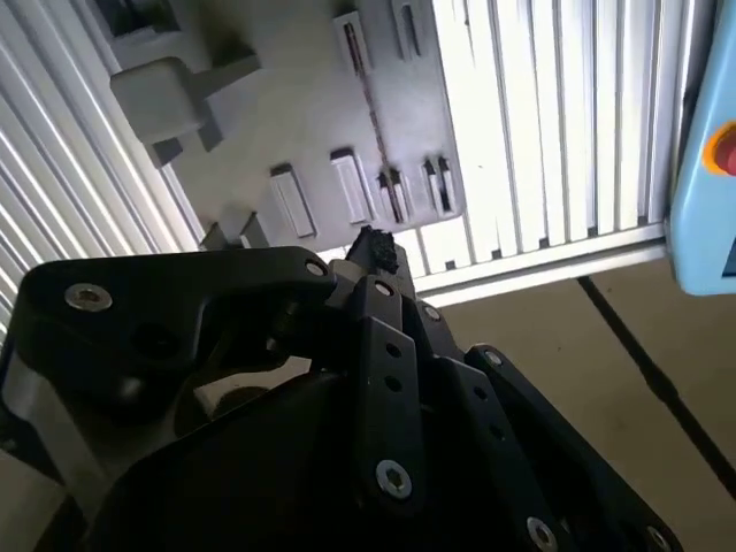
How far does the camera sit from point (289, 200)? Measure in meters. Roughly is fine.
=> roughly 0.34 m
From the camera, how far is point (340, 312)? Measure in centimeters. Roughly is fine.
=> roughly 11 cm
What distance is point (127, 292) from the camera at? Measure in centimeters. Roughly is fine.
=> roughly 7 cm
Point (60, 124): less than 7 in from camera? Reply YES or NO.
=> NO
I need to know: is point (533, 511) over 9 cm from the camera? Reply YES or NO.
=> NO
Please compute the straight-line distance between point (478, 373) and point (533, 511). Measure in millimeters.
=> roughly 34 mm
